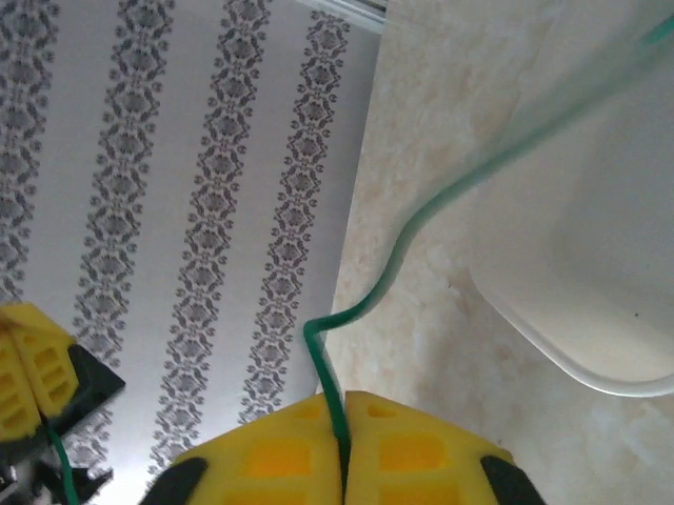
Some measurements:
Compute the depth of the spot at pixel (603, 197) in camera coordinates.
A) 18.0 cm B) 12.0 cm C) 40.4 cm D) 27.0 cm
D
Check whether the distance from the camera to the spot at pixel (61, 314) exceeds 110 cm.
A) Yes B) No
B
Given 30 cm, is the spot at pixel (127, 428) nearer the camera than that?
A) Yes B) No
B
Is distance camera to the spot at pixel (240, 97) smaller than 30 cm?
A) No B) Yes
A
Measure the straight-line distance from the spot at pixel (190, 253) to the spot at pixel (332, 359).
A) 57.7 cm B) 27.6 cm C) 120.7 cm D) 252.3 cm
B
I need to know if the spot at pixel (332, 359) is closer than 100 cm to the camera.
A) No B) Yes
B
